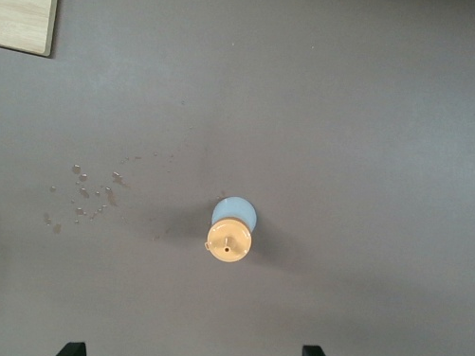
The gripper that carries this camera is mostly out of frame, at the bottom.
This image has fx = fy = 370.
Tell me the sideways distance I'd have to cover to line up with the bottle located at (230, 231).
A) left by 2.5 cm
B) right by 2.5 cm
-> B
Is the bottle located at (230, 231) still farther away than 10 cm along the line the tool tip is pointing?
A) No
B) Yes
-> B
